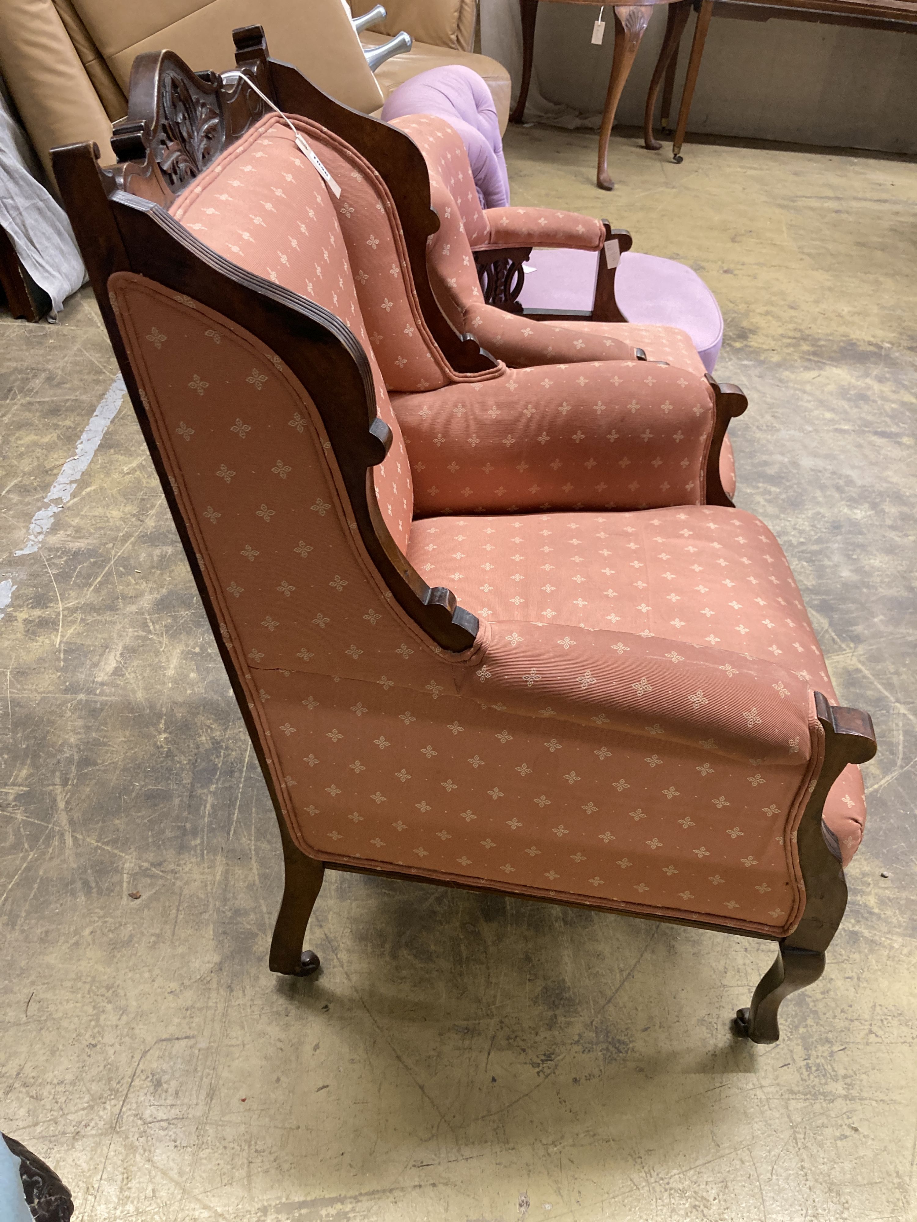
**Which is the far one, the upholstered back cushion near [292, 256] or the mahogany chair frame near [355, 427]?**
The upholstered back cushion is the farther one.

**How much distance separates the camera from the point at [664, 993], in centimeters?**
The camera is 148.9 centimeters from the point at [664, 993].

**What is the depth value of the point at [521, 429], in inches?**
Depth: 63.2 inches.

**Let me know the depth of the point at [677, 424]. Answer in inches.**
63.8 inches or so.

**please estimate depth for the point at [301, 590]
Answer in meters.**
1.101 meters or so.

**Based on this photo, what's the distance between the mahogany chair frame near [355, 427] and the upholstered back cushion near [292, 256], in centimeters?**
Approximately 27.3 centimeters.

